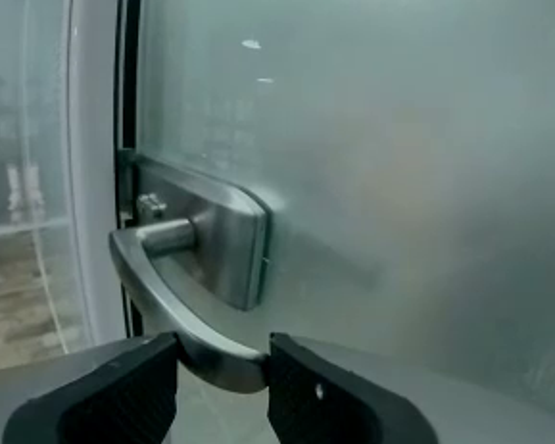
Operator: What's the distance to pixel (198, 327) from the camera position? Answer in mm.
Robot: 103 mm
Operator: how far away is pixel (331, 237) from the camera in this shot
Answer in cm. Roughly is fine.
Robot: 14 cm
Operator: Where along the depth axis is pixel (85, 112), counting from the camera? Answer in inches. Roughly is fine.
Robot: 8 in
